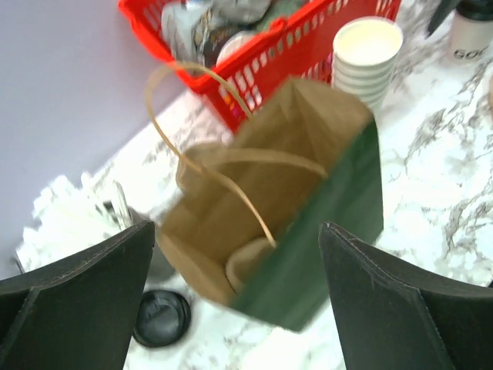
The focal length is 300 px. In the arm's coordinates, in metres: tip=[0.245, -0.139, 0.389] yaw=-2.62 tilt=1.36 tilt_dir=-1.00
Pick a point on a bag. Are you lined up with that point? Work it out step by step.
Bag: at (267, 186)
Where the gripper would land if it went straight down: (291, 290)
Offset right in the picture ~ -0.021 m
Offset up in the picture ~ 0.128 m
Picture right, in the arm's axes = (cos(yaw), sin(yaw)) = (cos(-2.62), sin(-2.62)) = (-0.867, -0.498)
Picture up, in the arm's axes = (-sin(yaw), cos(yaw)) = (0.498, -0.867)
Move = offset right * picture right + offset up * picture up = -0.021 * (-0.867, -0.498) + 0.128 * (0.498, -0.867) = (0.082, -0.101) m
New position = tip + move = (0.245, -0.139) + (0.082, -0.101) = (0.327, -0.240) m
Length of the move = sqrt(0.082**2 + (-0.101)**2) = 0.130 m
Lined up (within 0.02 m)? 0.130 >= 0.02, so no
